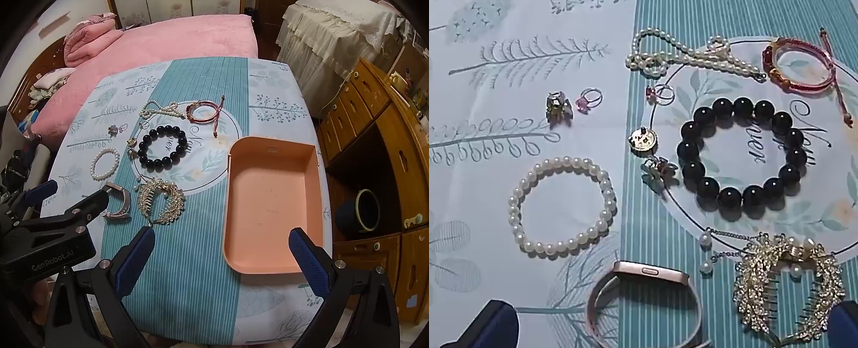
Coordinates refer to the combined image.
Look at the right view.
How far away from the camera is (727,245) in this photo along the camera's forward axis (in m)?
0.23

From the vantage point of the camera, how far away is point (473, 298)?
0.23 m

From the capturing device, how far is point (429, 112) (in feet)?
1.01

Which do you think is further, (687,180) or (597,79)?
(597,79)

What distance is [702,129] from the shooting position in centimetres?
26.9

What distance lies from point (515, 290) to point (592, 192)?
0.09 metres

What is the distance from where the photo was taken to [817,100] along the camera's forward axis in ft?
0.90

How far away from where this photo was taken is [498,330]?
0.317ft

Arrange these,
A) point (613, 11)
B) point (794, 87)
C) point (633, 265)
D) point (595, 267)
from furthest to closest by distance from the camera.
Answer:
point (613, 11) → point (794, 87) → point (595, 267) → point (633, 265)

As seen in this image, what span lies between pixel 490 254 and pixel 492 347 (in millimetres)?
159

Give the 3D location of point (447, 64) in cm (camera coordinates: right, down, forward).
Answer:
(-20.2, -11.3, 33.4)

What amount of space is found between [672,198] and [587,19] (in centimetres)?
20.2

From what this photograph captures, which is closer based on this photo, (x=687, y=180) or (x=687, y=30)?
(x=687, y=180)

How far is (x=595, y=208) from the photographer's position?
0.25 metres

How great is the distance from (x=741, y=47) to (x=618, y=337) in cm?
25.2

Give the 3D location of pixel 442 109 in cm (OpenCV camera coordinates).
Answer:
(-18.7, -6.0, 30.6)

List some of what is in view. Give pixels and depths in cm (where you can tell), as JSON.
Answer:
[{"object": "table", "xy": [442, 51], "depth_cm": 34.5}, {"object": "white pearl bracelet", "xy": [563, 205]}, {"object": "black bead bracelet", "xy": [743, 154]}]

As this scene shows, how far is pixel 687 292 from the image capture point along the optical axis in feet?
0.71
